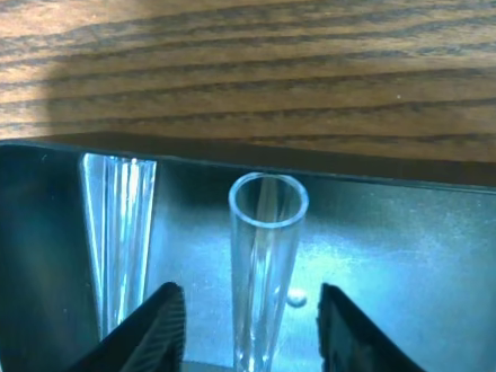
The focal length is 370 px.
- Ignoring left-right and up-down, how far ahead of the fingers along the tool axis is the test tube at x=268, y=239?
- 1.4in
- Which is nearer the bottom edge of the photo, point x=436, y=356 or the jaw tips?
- point x=436, y=356
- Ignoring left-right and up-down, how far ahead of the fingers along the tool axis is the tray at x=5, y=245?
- 0.5in
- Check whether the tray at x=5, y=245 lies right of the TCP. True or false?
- false
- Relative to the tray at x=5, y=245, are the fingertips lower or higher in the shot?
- lower
